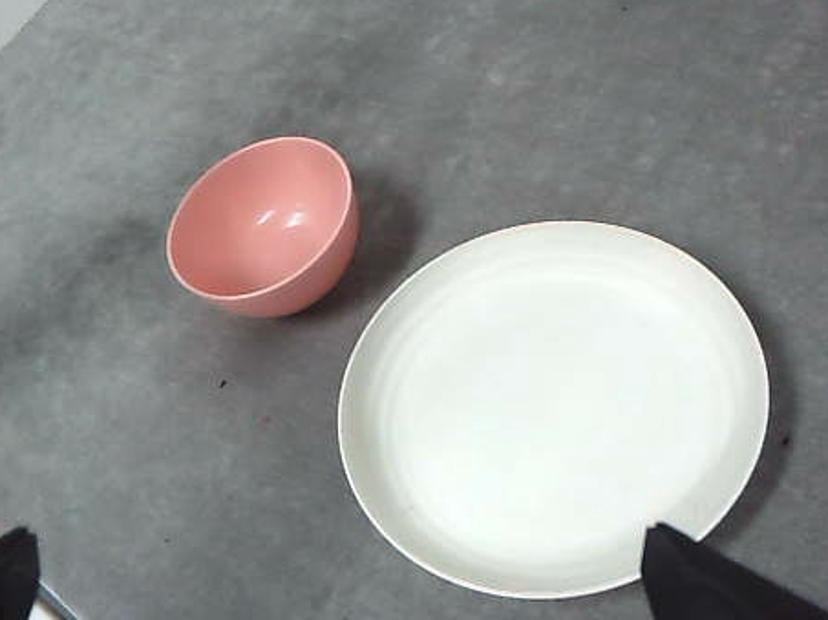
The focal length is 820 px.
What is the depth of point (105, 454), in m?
0.509
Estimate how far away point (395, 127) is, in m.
0.561
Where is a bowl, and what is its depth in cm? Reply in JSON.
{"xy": [262, 236], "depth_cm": 54.3}
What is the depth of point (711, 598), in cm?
10.1
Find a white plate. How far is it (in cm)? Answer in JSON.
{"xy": [554, 394], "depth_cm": 41.5}
